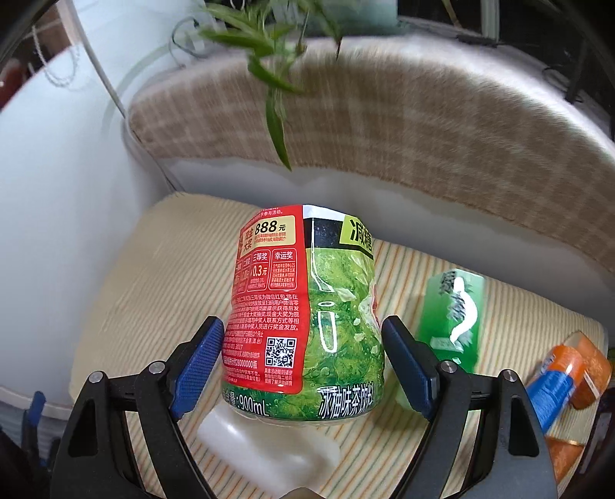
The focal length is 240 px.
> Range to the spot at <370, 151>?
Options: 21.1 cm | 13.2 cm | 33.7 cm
21.1 cm
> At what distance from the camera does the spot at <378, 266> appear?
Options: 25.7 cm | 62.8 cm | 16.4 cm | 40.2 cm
25.7 cm
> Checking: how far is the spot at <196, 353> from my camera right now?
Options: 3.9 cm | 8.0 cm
8.0 cm
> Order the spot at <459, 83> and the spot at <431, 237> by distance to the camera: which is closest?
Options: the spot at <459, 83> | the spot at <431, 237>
the spot at <459, 83>
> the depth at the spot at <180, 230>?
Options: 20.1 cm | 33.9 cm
33.9 cm
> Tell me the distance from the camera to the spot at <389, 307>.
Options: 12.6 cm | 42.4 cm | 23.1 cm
23.1 cm
